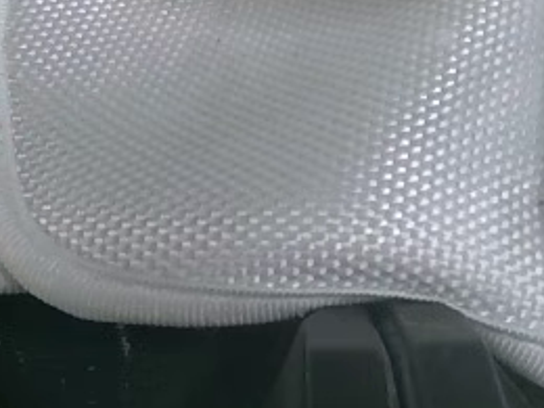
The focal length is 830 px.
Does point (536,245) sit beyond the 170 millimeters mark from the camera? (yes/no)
No.
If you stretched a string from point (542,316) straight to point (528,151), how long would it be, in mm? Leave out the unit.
21
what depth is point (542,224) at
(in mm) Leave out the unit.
94
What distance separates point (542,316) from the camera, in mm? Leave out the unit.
89
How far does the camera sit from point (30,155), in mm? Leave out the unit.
107
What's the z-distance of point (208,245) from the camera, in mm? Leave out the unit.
93
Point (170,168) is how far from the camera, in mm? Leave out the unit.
102
